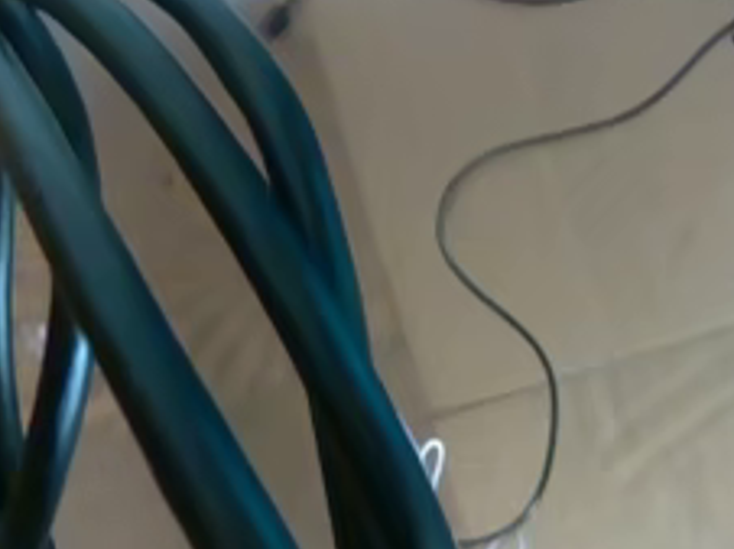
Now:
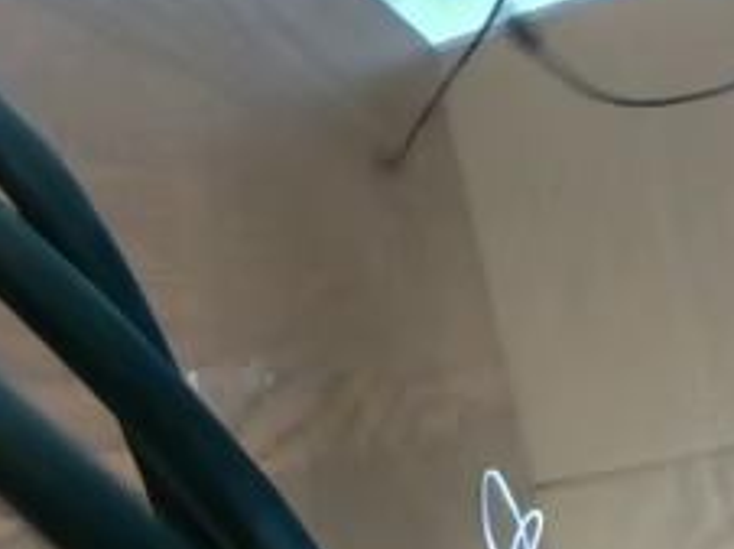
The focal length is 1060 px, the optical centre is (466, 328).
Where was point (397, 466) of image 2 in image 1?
[281, 405]
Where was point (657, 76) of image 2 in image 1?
out of view
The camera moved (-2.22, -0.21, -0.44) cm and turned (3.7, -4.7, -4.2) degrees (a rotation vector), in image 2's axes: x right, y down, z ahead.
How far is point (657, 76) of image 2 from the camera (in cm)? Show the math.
Match in image 1: out of view, so can't triangulate
Estimated depth ≈ 92.7 cm
